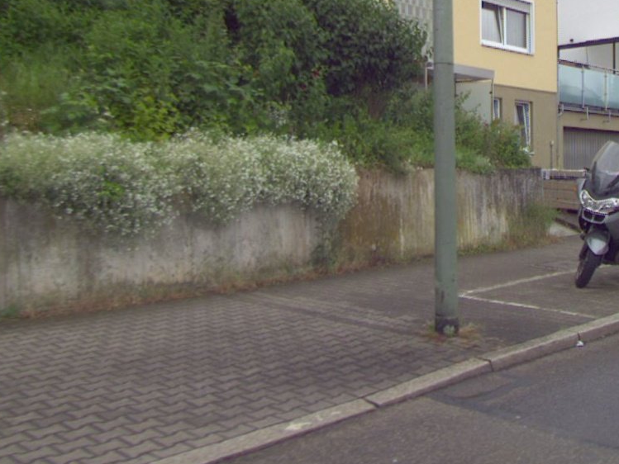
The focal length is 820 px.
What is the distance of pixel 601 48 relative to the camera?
34492mm

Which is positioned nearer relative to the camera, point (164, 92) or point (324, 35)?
point (164, 92)

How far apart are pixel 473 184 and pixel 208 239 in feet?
15.7

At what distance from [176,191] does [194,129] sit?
3.20ft

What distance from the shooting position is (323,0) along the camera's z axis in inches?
453

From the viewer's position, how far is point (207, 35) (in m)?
10.0

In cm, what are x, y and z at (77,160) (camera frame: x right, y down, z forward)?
(-208, -63, 764)

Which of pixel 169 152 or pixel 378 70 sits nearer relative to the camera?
pixel 169 152

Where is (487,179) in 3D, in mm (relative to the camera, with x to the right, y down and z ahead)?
(2699, -754, 12254)

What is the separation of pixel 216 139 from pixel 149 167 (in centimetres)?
116

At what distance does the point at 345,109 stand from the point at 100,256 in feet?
15.9

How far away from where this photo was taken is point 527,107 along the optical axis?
22007mm

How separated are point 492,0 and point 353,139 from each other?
38.1 feet

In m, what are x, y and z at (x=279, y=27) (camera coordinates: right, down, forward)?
(-0.39, -2.59, 10.69)

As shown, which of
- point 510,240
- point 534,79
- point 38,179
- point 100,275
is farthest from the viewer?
point 534,79

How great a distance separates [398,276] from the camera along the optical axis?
9.48 m

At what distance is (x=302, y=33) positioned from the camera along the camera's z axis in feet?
35.8

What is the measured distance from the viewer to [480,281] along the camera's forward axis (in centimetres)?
914

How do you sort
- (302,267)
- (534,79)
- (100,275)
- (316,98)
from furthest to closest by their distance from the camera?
(534,79)
(316,98)
(302,267)
(100,275)

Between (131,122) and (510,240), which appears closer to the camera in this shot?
(131,122)

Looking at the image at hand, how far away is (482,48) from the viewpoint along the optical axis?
65.8ft

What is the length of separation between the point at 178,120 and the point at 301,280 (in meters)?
2.20

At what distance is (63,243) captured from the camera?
7.78 meters
